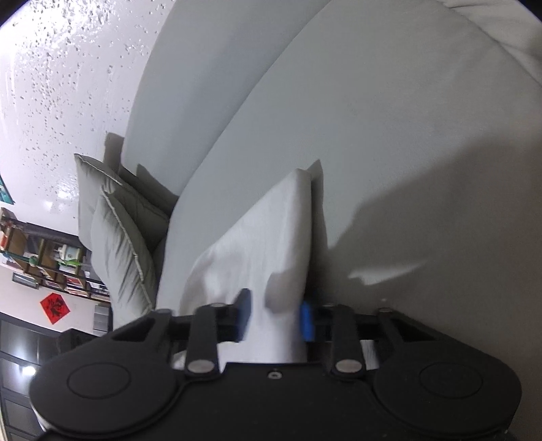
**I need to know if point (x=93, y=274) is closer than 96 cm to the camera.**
no

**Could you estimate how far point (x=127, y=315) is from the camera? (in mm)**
about 675 mm

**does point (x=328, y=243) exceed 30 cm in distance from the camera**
no

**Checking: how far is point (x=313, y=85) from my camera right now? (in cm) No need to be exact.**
about 22 cm

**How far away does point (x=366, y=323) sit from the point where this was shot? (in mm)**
about 85 mm

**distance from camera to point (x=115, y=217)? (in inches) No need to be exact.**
about 25 in

